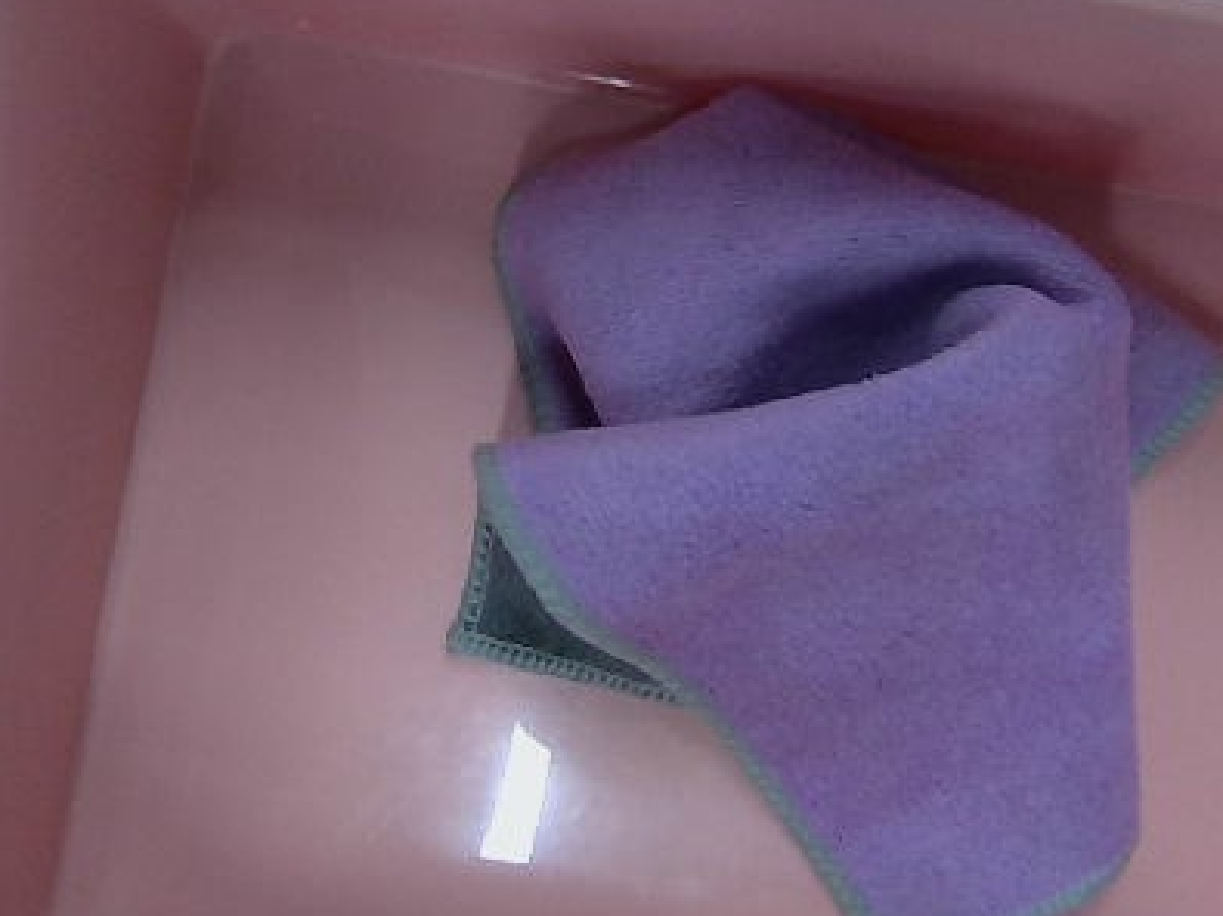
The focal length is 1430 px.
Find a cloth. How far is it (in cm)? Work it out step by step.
Position in the image: (846, 586)
Edge pixels: (495, 254), (1134, 733)
Apparent size = sqrt((1134 - 495)**2 + (733 - 254)**2) = 799 px
True size ~ 16.8 cm
Depth = focal length * true size / apparent size = 1430 * 16.8 / 799 = 30.1 cm
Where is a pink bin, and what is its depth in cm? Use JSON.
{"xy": [13, 462], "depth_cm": 28.6}
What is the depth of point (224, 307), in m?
0.337
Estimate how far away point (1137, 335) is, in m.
0.302
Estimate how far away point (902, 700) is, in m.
0.293
